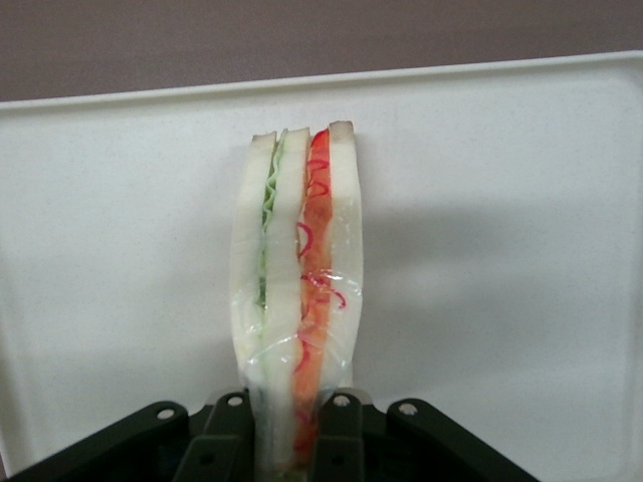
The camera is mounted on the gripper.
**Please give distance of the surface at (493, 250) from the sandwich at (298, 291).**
13.4 centimeters

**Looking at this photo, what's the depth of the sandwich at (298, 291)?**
12.6 centimeters

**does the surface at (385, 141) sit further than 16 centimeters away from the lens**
yes

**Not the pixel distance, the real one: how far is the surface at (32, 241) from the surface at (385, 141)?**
19.4 centimeters

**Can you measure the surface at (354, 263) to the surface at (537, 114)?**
14.3 centimeters

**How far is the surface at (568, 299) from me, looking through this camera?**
21.8 centimeters

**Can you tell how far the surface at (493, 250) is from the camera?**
21.2 centimeters

